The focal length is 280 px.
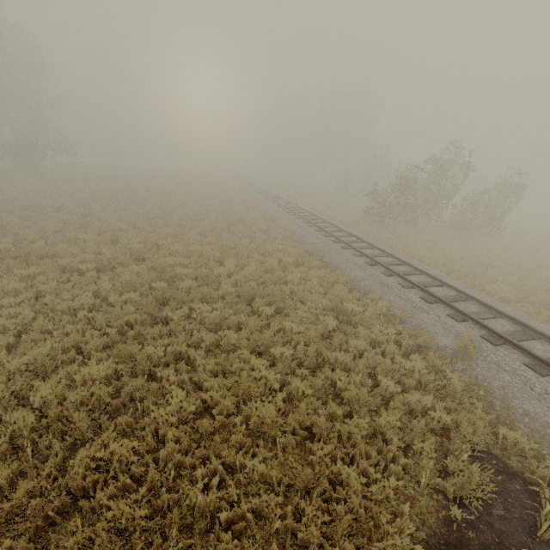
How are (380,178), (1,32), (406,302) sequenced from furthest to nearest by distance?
(380,178), (1,32), (406,302)

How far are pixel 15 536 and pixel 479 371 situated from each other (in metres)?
9.42

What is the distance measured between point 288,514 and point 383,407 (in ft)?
9.65

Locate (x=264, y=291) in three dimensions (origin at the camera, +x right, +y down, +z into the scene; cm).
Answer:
(-40, 63, 1035)

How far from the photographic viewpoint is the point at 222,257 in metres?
13.1

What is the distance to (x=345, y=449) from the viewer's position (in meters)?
5.10

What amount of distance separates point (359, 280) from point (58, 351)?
1058 centimetres

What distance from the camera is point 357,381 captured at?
663cm

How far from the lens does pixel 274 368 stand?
6531 mm

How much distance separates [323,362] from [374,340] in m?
2.07

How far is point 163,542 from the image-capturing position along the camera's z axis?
12.7 ft

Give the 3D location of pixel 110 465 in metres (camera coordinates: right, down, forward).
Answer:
(-2.69, 3.11, 4.49)

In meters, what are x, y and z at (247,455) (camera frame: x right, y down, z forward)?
(-0.50, 3.22, 4.89)

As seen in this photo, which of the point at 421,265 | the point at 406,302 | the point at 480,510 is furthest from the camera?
the point at 421,265

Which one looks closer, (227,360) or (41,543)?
(41,543)

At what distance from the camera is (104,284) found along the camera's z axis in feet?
31.8

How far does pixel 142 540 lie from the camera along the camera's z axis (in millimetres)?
3873

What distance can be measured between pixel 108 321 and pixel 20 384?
2.66 metres

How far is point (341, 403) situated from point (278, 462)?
2058mm

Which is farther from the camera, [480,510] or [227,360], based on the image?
[227,360]

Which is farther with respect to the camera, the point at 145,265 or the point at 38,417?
the point at 145,265
